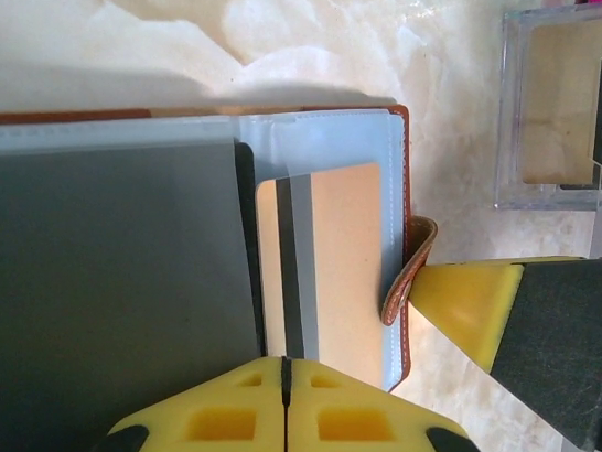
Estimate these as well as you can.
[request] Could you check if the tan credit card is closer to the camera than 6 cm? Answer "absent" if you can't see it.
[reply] nope
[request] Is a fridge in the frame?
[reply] nope
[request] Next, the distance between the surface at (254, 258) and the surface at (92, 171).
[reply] 4.1 cm
